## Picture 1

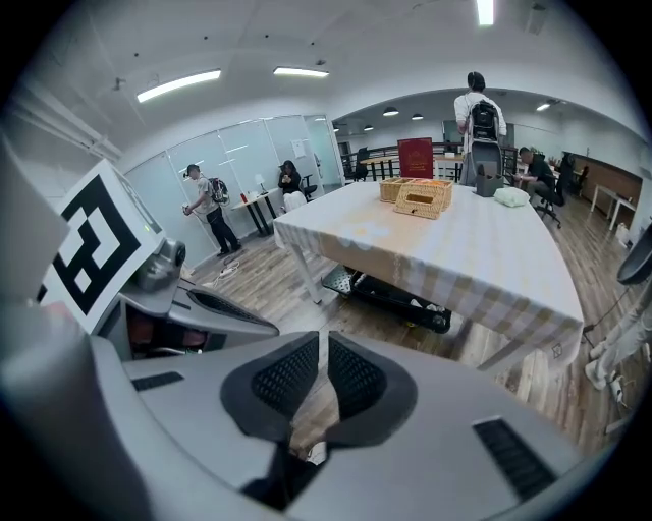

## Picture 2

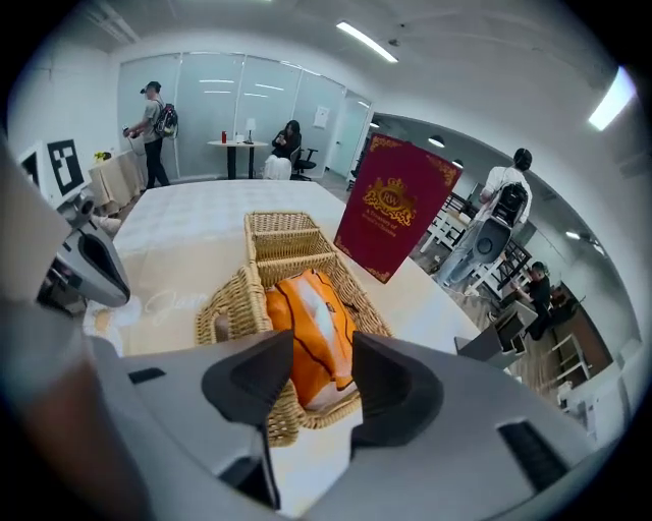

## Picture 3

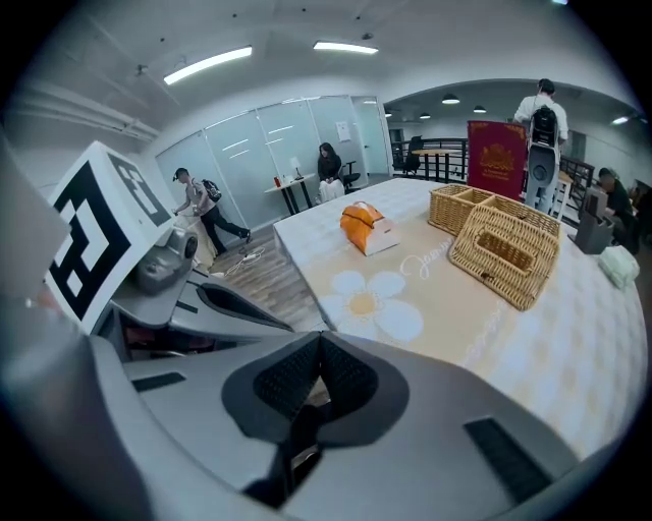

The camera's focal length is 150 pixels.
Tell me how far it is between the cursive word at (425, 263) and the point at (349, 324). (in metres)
0.18m.
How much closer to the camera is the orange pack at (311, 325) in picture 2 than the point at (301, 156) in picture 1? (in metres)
3.28m.
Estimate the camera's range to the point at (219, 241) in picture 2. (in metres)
0.30m.
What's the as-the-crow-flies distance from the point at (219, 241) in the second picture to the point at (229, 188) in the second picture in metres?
0.33m.
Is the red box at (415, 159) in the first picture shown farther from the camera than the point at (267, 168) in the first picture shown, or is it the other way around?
The point at (267, 168) in the first picture shown.
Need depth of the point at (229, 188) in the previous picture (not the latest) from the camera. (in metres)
0.49m.
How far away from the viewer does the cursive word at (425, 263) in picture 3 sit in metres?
0.26m.
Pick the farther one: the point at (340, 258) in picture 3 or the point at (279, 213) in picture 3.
The point at (279, 213) in picture 3.
